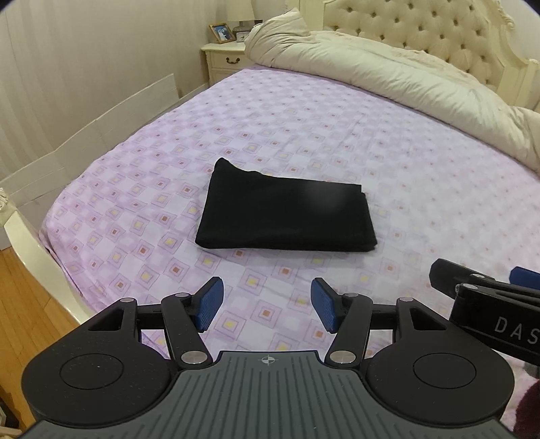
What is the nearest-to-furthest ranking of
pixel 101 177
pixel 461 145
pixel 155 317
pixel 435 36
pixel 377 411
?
pixel 377 411 → pixel 155 317 → pixel 101 177 → pixel 461 145 → pixel 435 36

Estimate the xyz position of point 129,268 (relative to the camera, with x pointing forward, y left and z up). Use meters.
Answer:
(0.376, 0.243, -0.086)

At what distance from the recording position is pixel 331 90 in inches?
33.22

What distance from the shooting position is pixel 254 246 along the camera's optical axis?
16.16 inches

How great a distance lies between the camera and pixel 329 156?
1.891ft

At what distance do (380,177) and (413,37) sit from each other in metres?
1.341

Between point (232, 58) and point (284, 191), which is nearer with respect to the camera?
point (284, 191)

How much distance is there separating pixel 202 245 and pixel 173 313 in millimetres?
338

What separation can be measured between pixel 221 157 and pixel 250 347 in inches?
16.69

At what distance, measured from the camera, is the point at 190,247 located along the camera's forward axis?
16.20 inches

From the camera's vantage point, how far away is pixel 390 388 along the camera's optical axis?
0.044 metres

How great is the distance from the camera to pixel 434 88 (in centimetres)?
73.9

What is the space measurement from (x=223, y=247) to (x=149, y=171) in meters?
0.290

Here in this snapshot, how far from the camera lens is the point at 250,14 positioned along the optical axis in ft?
4.562

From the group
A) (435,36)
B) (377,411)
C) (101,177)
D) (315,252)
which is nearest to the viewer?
(377,411)

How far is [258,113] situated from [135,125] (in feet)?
3.319

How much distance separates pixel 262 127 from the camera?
25.95 inches

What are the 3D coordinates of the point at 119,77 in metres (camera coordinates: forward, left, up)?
(1.055, 0.858, 0.808)

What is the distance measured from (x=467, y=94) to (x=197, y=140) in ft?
3.584

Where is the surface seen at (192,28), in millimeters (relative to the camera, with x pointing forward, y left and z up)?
(1323, 553, 1353)

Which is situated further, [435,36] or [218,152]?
[435,36]

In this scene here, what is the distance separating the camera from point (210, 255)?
0.406 metres

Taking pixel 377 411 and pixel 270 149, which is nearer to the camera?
pixel 377 411
